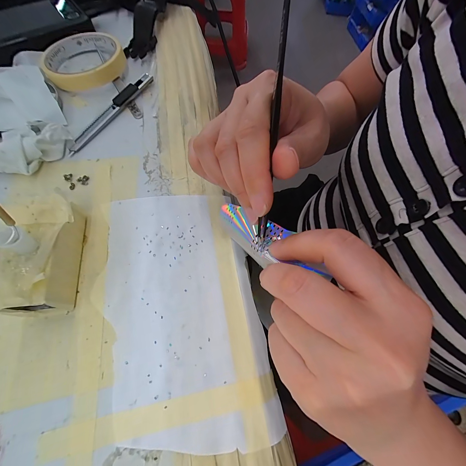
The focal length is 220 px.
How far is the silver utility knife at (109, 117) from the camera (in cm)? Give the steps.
Opposite edges: (69, 153), (149, 74)
True span across the view ~ 12.0 cm
Span in pixels = sqrt((149 - 69)**2 + (153 - 74)**2) = 112 px
Depth = focal length * true span / span in pixels = 220 * 12.0 / 112 = 23.6 cm
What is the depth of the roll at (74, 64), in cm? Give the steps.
Opposite edges: (40, 62), (126, 62)
True span across the view ~ 10.0 cm
Span in pixels = 126 - 40 = 86 px
Depth = focal length * true span / span in pixels = 220 * 10.0 / 86 = 25.6 cm
